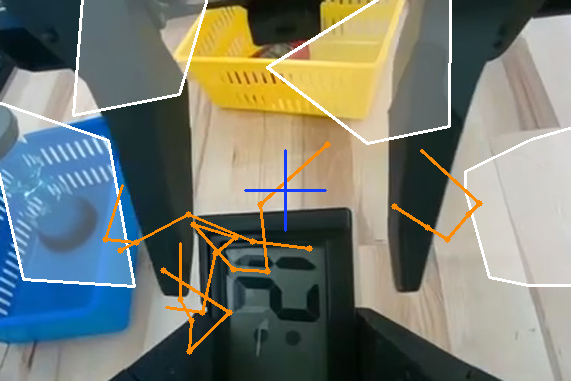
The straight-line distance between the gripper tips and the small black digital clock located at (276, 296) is 1.3 centimetres.
